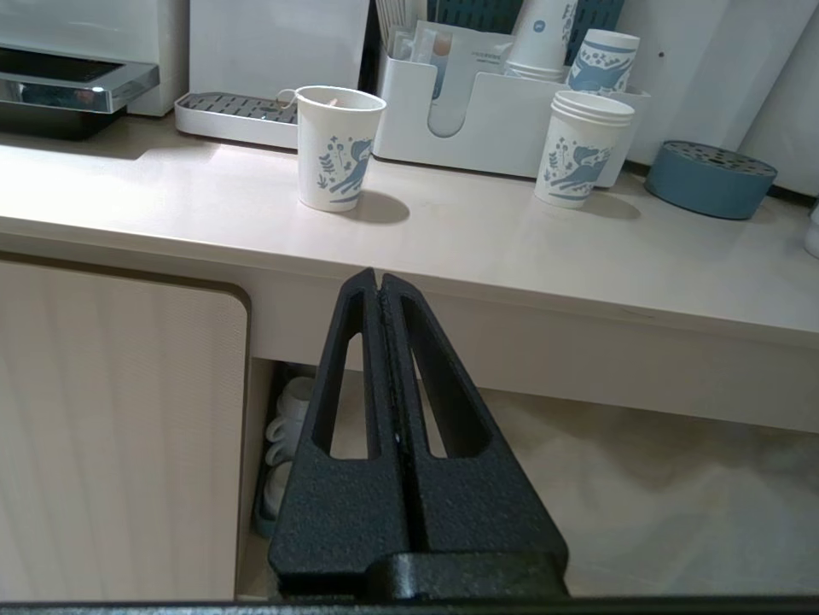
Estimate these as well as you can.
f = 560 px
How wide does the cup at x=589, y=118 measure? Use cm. I'd say 6.2 centimetres.
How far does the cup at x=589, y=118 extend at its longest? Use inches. It measures roughly 4.4 inches.
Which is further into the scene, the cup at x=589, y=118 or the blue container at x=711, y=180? The blue container sits farther back.
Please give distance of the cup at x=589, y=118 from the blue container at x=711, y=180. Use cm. It comes to 18.9 centimetres.
